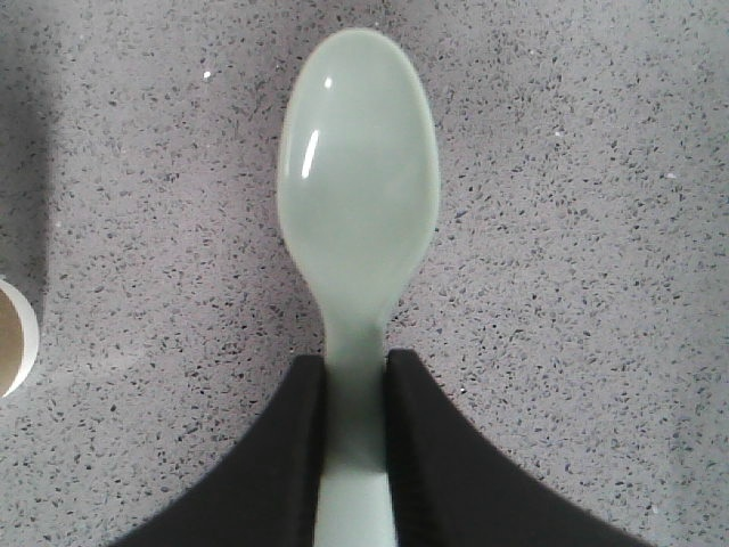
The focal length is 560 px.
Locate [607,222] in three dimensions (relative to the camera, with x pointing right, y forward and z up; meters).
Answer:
(0.115, 0.254, 0.012)

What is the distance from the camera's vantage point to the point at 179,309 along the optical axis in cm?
25.0

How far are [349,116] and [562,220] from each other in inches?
6.03

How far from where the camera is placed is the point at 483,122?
0.26m

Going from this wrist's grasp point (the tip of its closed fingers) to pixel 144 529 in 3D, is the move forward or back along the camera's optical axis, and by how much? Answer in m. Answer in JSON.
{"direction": "back", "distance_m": 0.058}

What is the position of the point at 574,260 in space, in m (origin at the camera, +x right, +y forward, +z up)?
(0.100, 0.254, -0.005)

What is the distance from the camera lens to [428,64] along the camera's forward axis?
25.5 centimetres

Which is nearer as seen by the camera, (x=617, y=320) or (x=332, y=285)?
(x=332, y=285)

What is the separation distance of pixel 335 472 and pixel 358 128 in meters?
0.08

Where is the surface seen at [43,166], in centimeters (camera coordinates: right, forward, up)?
(-13.7, 25.1, 3.7)

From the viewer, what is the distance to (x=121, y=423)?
0.25 meters

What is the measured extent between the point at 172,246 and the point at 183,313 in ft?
0.10

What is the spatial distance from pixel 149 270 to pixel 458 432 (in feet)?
0.65

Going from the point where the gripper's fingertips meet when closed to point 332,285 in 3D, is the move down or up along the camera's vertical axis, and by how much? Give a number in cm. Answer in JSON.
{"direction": "up", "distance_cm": 2.2}

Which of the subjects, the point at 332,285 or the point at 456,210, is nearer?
the point at 332,285

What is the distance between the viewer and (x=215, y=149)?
0.827ft

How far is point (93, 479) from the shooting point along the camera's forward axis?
249mm

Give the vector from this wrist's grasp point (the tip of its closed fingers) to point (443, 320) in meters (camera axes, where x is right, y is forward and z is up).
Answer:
(0.041, 0.131, -0.002)

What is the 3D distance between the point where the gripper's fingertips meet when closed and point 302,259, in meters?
0.03

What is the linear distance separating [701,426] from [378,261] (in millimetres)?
206

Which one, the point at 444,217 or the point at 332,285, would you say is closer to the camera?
the point at 332,285

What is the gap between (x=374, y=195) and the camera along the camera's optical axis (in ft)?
0.43

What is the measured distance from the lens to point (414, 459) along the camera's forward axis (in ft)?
0.27

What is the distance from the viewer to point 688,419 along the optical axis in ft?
0.82

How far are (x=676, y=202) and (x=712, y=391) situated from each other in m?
0.09
